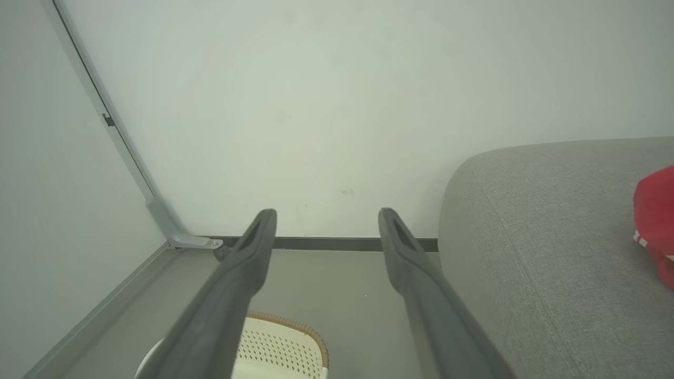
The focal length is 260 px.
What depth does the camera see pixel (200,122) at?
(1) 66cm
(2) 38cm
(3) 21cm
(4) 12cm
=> 1
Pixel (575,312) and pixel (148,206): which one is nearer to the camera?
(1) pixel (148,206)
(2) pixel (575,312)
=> 2
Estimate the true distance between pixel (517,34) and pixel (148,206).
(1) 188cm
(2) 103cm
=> 2
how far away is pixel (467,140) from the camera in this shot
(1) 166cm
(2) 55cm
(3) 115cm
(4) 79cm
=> 2
